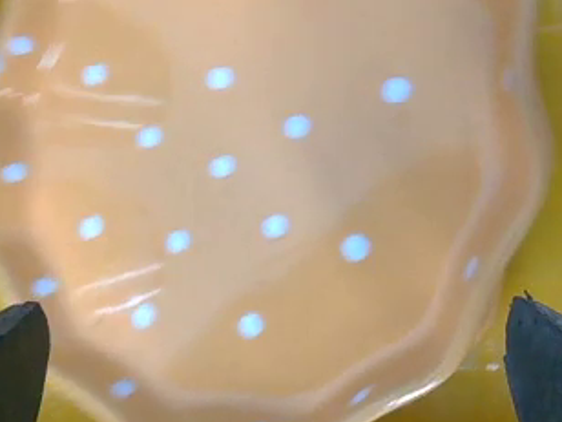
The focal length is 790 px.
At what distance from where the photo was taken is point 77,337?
0.267m

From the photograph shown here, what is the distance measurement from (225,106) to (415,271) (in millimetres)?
80

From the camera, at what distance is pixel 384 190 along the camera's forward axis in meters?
0.224

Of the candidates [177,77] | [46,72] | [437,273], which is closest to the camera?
[437,273]

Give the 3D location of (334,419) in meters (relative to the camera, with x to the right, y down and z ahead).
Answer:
(0.015, 0.057, 0.217)

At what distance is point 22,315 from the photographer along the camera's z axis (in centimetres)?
13.7

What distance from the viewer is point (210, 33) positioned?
253mm

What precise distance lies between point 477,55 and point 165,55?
4.08 inches

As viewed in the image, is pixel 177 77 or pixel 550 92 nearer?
pixel 550 92

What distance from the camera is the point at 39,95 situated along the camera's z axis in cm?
28.1

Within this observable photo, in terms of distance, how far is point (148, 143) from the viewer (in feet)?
0.860

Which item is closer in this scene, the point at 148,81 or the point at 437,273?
the point at 437,273

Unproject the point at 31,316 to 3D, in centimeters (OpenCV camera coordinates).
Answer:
(-4.4, 1.9, 14.0)

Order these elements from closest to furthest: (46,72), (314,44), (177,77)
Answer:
(314,44)
(177,77)
(46,72)

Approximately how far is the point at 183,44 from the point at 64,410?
0.144 metres

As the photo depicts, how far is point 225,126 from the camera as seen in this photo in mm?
249

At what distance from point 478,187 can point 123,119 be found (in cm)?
12.3

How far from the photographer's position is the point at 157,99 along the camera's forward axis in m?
0.261

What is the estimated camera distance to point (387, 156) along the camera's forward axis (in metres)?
0.223

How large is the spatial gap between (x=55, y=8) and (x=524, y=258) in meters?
0.179

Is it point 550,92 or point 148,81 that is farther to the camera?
point 148,81

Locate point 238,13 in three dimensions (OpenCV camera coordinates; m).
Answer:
(-0.013, -0.062, 0.249)

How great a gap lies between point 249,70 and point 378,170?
5.4 cm
